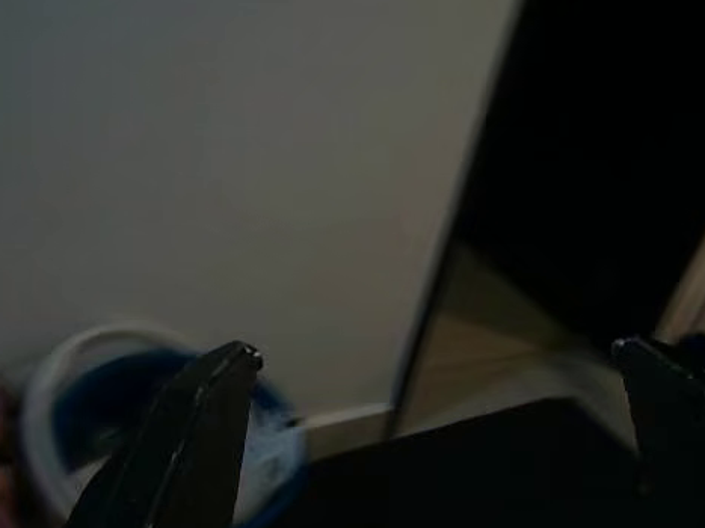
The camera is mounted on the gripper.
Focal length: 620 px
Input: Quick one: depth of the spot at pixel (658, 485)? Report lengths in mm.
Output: roughly 89mm
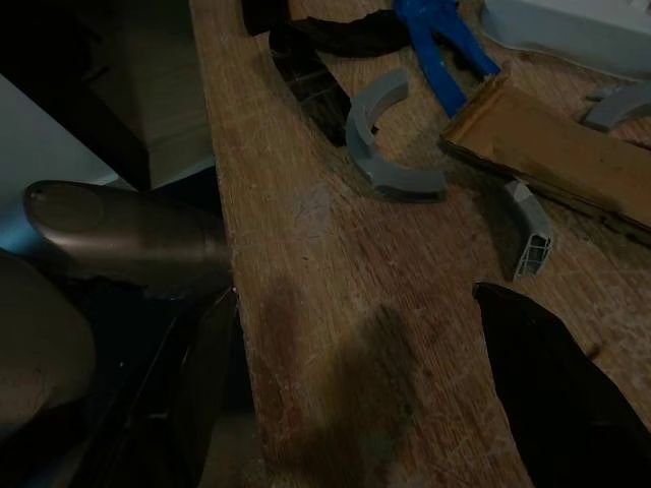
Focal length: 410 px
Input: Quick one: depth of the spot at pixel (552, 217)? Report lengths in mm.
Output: roughly 165mm
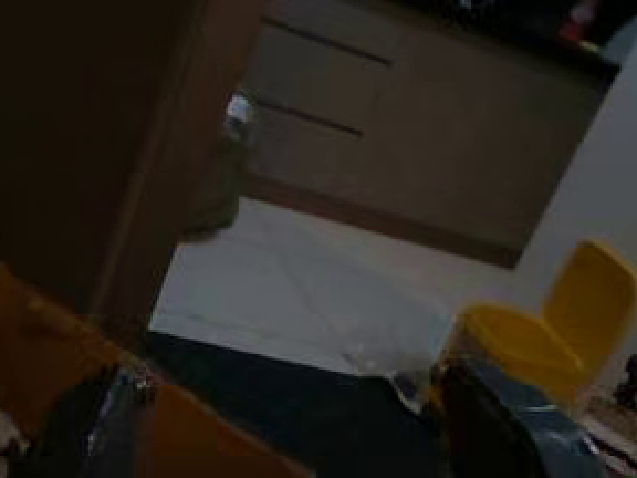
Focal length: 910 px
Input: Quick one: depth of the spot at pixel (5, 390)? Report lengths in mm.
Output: roughly 651mm
